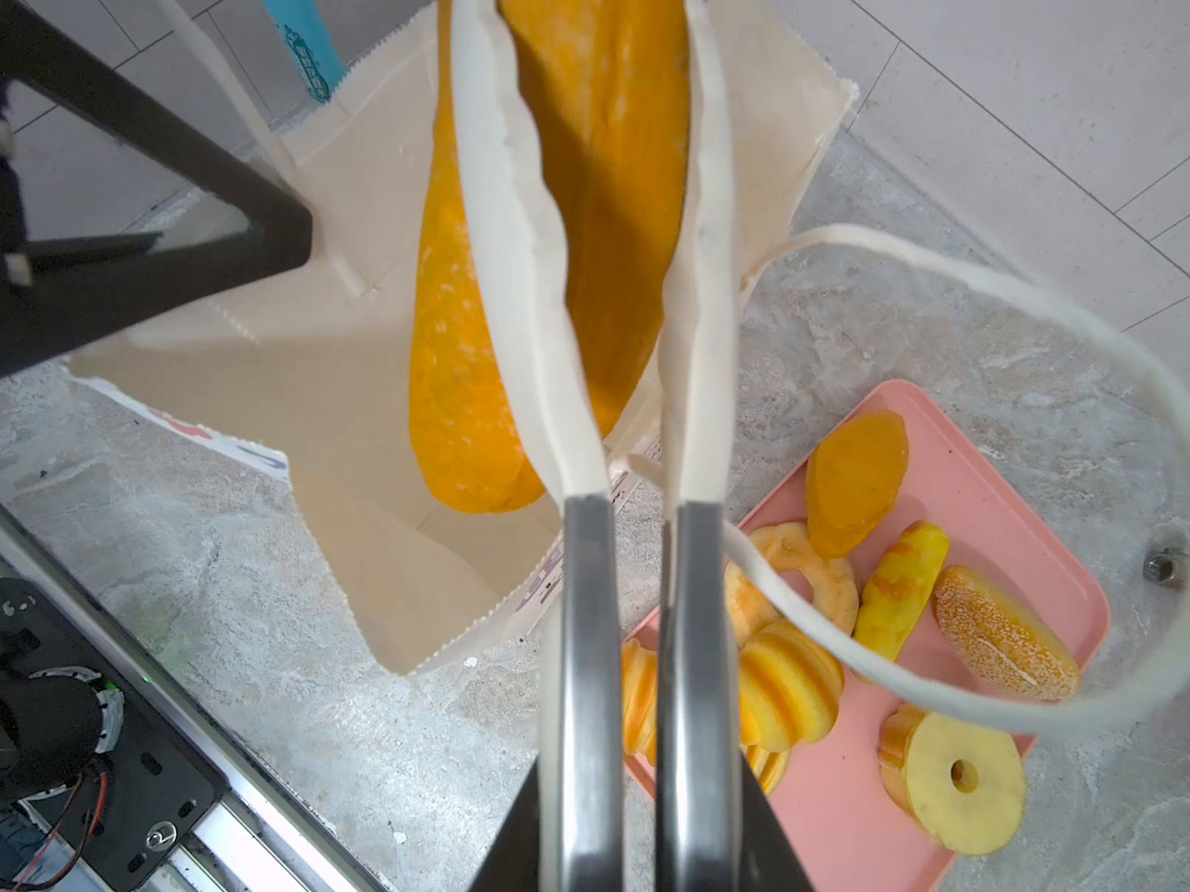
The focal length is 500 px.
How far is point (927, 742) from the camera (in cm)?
34.4
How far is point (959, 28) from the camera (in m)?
0.419
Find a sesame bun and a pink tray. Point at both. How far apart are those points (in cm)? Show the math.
Sesame bun: pixel (1000, 641), depth ≈ 35.6 cm
Pink tray: pixel (1034, 540), depth ≈ 43.6 cm
Gap across the image ≈ 10.4 cm
Depth gap = 43.6 − 35.6 = 8.0 cm
Straight-line distance = √(gap across the image² + depth gap²) = √(10.4² + 8.0²) = 13.1 cm
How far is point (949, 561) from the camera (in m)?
0.422
